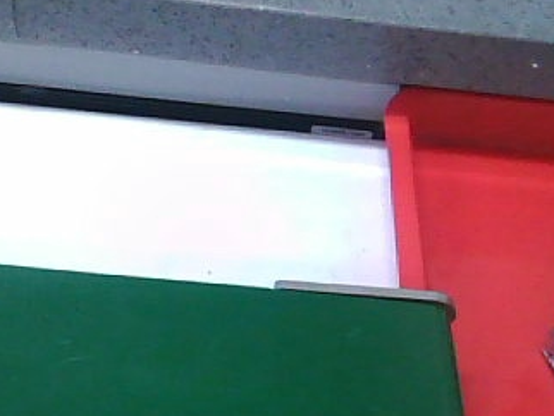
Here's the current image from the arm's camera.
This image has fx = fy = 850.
Is the spot at pixel 494,19 at a shallower depth than the spot at pixel 83,317?
Answer: No.
What's the distance from my viewpoint to the spot at pixel 171,274? Use centimeters.
Answer: 45 cm.
closest to cam between the spot at pixel 188,145 and the spot at pixel 131,281?
Answer: The spot at pixel 131,281.
